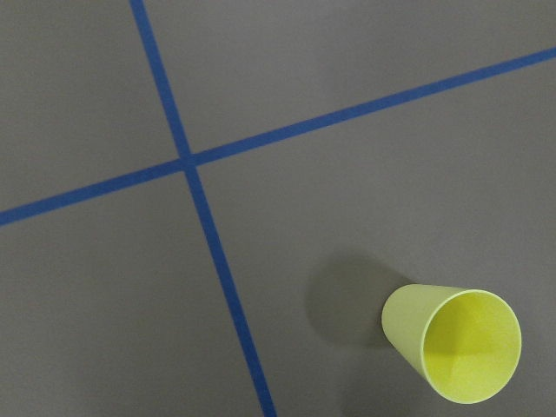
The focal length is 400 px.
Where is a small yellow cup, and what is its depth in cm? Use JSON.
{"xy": [458, 334], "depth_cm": 32.3}
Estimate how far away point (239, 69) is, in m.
0.324
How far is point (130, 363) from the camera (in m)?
0.304
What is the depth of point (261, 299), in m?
0.324
